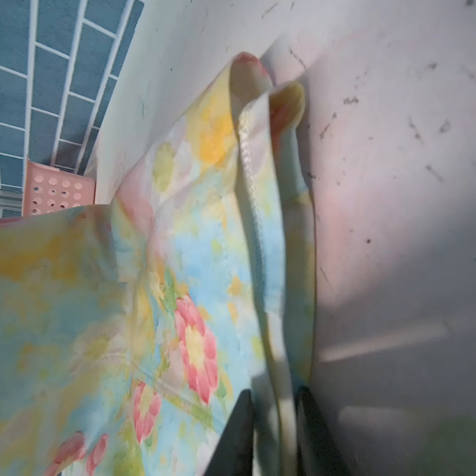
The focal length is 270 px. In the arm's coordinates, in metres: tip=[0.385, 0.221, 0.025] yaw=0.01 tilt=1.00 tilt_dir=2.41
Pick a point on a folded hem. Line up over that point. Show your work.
Folded hem: pixel (280, 247)
Going straight down, the gripper lands at: (292, 393)
Error right in the image ≈ 0.015 m (as if seen from straight overhead; perspective puts the point's pixel left of the landing spot)
Error up in the image ≈ 0.049 m
Image right, in the arm's axes = (cos(yaw), sin(yaw)) = (cos(0.01), sin(0.01)) = (1.000, 0.010)
Image up, in the arm's axes = (-sin(yaw), cos(yaw)) = (-0.010, 1.000)
Move = error right × image right + error up × image up = 0.015 × (1.000, 0.010) + 0.049 × (-0.010, 1.000) = (0.015, 0.049) m
New position = tip + move = (0.385, 0.221) + (0.015, 0.049) = (0.400, 0.270) m
Length of the move = √(0.015² + 0.049²) = 0.051 m
Lined up before the move (within 0.02 m)? 0.051 ≥ 0.02, so no
